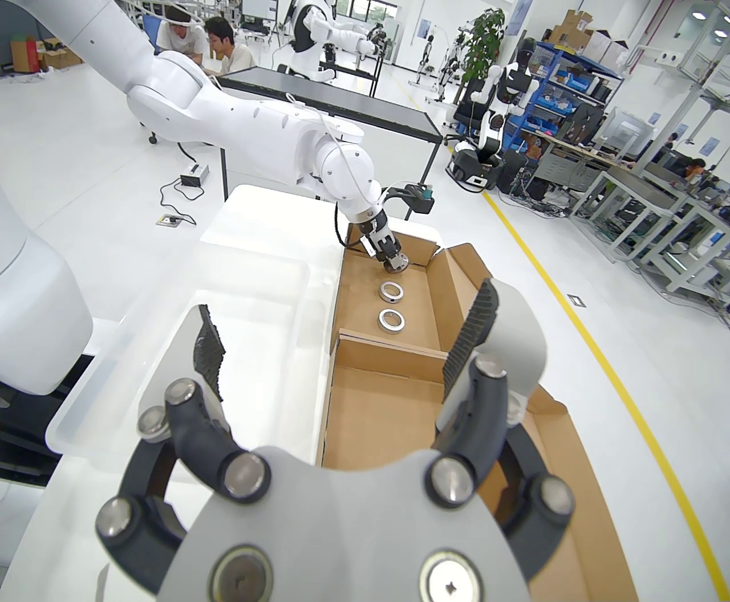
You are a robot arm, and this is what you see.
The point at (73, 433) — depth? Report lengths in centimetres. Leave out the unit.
28.8
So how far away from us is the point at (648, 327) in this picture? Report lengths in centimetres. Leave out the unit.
212.4
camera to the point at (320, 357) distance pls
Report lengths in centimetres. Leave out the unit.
43.6
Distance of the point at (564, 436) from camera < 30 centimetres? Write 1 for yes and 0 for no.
0
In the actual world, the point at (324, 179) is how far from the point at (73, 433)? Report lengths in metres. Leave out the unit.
0.429
